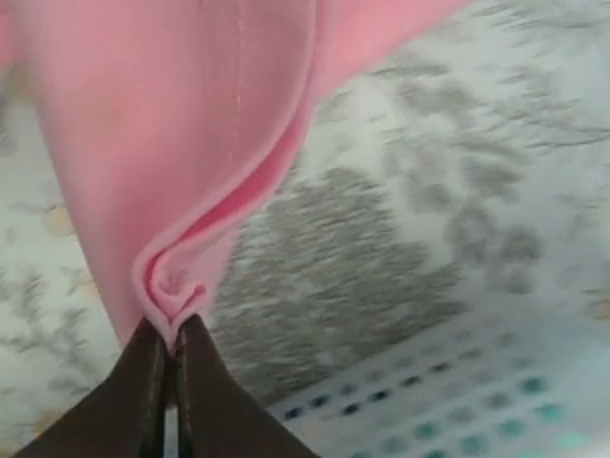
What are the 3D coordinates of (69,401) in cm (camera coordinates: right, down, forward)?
(-8.8, 6.5, 28.6)

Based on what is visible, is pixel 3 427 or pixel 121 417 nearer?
pixel 121 417

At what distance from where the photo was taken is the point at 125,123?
0.524 ft

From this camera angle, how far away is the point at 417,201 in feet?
0.865

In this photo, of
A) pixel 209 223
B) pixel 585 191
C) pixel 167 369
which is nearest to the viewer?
pixel 167 369

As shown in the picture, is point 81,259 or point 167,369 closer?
point 167,369

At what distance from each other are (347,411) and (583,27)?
138mm

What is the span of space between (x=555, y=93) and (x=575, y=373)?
84 millimetres

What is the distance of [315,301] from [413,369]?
40 mm

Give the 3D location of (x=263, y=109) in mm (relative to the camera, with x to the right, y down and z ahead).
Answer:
(-9, -25, 166)

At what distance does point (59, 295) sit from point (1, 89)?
76 mm

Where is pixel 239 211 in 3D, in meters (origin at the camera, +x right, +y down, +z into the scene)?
(-0.013, -0.004, 0.157)

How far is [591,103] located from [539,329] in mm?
71

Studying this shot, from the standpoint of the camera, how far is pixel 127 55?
0.158 metres

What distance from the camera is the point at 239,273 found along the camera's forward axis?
267 millimetres

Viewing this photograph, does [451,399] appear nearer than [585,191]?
Yes

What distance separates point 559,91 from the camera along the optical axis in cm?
25.1

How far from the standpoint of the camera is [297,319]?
0.282 meters

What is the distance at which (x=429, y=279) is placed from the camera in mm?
281

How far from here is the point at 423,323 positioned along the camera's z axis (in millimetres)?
291

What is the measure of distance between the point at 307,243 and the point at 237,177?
4.19 inches

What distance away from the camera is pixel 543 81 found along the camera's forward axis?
0.248m

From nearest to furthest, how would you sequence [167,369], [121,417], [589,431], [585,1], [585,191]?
[121,417]
[167,369]
[589,431]
[585,1]
[585,191]
